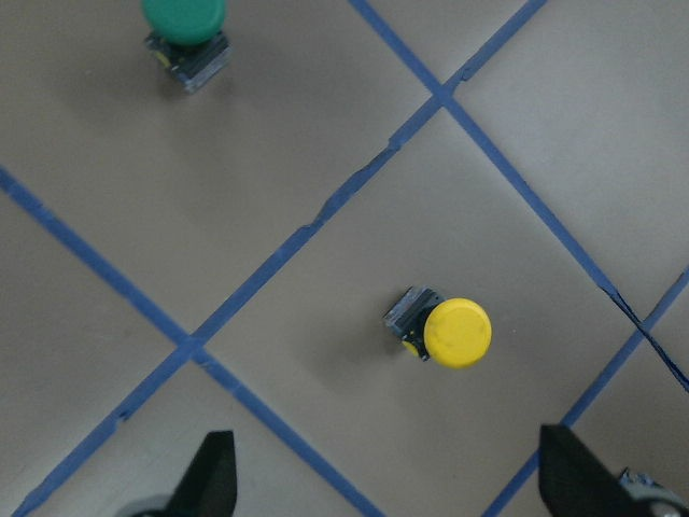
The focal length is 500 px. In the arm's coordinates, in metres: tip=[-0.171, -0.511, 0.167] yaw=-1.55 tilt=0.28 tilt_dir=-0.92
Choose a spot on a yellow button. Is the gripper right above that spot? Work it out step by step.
Yellow button: pixel (458, 331)
Where the gripper would land: (307, 361)
Error right in the picture ≈ 0.070 m
Error up in the picture ≈ 0.023 m
Picture right, in the arm's axes = (cos(yaw), sin(yaw)) = (cos(-1.55), sin(-1.55)) = (0.021, -1.000)
Picture up, in the arm's axes = (-sin(yaw), cos(yaw)) = (1.000, 0.021)
Move = error right * picture right + error up * picture up = 0.070 * (0.021, -1.000) + 0.023 * (1.000, 0.021) = (0.024, -0.070) m
New position = tip + move = (-0.171, -0.511) + (0.024, -0.070) = (-0.147, -0.581) m
Length of the move = sqrt(0.024^2 + (-0.070)^2) = 0.074 m
Lined up (within 0.02 m)? 0.074 >= 0.02, so no
